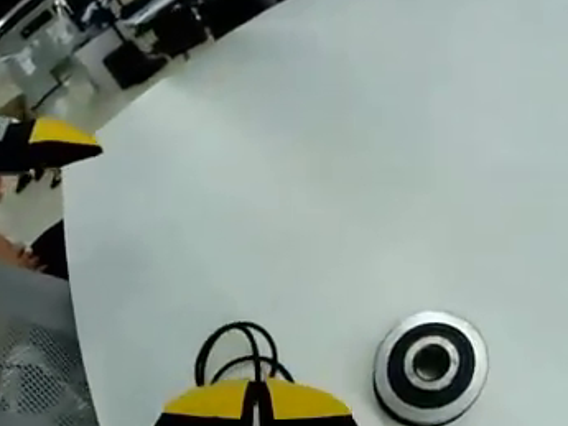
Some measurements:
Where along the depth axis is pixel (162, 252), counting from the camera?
224 millimeters

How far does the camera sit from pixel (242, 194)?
230 millimeters

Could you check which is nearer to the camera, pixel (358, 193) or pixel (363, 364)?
pixel (363, 364)

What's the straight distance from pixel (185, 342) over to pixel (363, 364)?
93 millimeters

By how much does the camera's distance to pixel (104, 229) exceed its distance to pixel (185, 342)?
103 millimeters

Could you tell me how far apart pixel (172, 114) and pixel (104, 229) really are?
164 millimeters

